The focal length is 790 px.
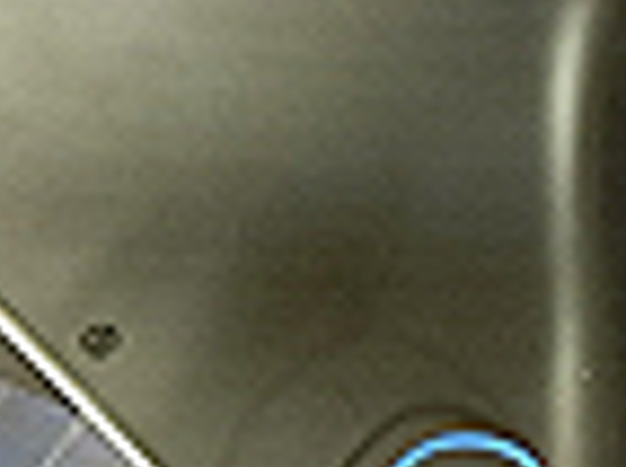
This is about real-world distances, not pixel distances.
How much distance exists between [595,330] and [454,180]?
69mm

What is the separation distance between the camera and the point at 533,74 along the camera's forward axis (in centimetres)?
24.1

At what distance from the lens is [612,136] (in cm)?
23.8

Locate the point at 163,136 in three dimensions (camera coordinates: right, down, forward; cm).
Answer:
(-3.7, -2.5, 22.0)

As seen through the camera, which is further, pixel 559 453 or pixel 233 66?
pixel 559 453

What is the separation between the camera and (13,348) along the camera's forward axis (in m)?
0.23

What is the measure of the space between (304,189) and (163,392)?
68 mm

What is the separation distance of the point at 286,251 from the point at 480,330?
6.7cm

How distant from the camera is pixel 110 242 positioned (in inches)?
8.66

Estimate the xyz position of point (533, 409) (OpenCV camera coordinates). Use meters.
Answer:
(0.073, 0.059, 0.254)

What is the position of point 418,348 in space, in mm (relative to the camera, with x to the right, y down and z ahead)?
(33, 36, 244)

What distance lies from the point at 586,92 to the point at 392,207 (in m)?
0.07

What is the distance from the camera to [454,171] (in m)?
0.24

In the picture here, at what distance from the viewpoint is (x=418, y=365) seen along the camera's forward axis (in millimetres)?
245

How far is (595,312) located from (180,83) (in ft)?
0.47

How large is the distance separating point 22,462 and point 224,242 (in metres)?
0.39

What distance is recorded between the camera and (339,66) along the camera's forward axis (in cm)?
22.9

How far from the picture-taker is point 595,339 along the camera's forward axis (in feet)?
0.82

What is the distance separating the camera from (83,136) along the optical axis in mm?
216
